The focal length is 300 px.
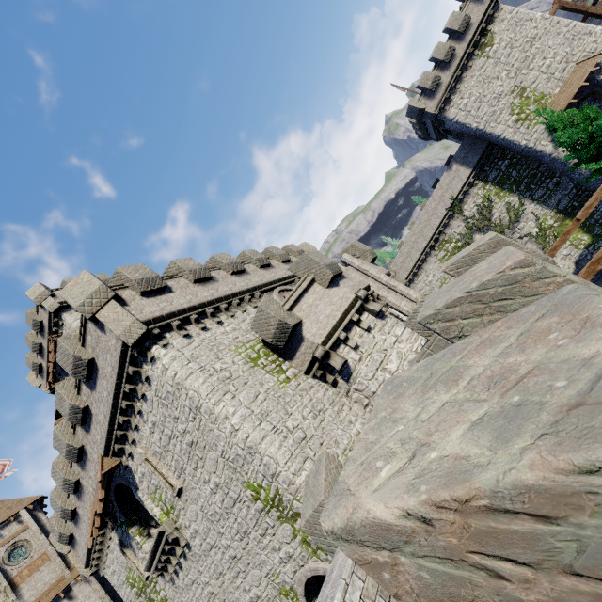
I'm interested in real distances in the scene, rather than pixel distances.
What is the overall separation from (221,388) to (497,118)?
120 ft

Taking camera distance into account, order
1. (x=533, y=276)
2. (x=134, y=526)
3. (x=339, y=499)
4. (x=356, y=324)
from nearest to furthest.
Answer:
(x=339, y=499) → (x=533, y=276) → (x=356, y=324) → (x=134, y=526)

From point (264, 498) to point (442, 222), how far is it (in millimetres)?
36147

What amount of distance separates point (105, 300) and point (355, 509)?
44.1ft

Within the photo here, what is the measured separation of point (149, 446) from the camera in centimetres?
1333

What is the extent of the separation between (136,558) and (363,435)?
72.9ft

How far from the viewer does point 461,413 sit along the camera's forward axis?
125cm

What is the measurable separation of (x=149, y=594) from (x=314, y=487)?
17.7 m

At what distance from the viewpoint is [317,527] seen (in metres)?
7.09

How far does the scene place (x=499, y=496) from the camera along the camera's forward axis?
85cm

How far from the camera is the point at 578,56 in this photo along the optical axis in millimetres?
26656

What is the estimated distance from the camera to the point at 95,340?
1262 centimetres

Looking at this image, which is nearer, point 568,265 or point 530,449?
point 530,449

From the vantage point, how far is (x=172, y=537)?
13461 mm

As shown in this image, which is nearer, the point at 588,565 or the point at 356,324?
the point at 588,565

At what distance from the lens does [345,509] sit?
118 centimetres

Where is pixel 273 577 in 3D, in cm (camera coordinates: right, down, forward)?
(-104, 1037, 1130)

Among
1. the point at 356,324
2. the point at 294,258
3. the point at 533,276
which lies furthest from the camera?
the point at 294,258

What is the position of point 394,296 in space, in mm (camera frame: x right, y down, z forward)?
(4781, -216, 15375)

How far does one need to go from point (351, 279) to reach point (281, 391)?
6.59m

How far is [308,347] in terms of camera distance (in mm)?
13375

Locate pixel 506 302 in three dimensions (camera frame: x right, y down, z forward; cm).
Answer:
(225, 2, 329)

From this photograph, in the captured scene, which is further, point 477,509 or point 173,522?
point 173,522
